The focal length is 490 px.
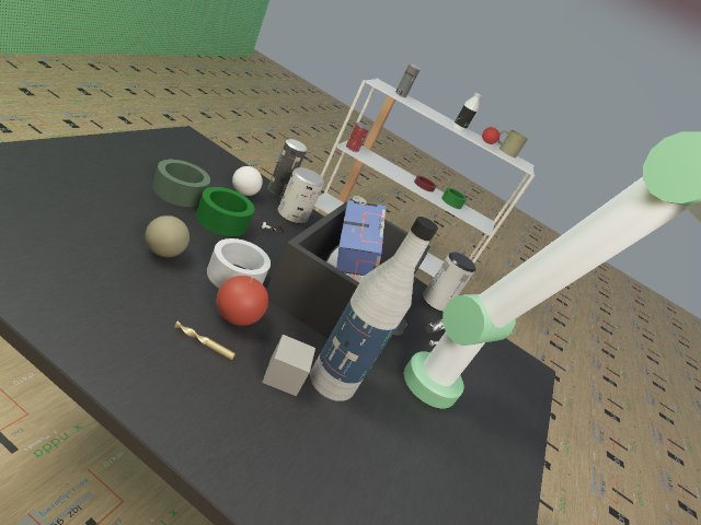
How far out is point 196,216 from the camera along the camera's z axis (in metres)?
0.96

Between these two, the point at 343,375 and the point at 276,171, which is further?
the point at 276,171

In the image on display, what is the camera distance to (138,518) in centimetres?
120.5

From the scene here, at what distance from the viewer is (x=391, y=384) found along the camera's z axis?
2.642ft

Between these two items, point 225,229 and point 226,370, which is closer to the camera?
point 226,370

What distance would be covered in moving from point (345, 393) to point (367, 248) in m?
0.27

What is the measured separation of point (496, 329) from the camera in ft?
2.42

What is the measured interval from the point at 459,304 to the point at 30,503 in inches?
43.80

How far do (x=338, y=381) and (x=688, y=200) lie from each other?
0.48 metres

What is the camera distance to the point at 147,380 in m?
0.61

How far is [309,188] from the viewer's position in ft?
3.48

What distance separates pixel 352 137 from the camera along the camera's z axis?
2200mm

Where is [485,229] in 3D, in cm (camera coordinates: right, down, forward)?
(59.8, -14.8, 214.7)

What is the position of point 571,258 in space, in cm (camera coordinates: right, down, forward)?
(28.5, -0.5, 62.7)

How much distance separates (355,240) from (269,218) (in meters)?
0.28

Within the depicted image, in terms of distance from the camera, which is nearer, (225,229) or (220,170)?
(225,229)

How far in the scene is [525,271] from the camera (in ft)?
2.22
